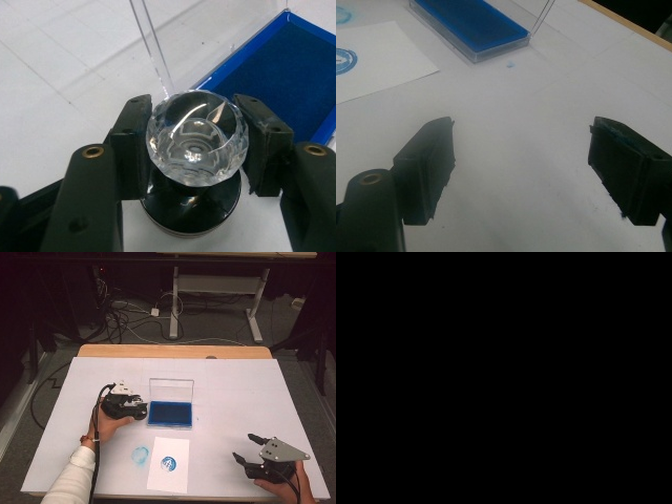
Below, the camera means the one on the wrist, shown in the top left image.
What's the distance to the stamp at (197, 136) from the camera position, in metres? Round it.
Close to 0.09 m.

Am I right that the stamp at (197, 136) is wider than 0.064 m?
Nope

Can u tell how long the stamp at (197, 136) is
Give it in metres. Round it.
It measures roughly 0.06 m.

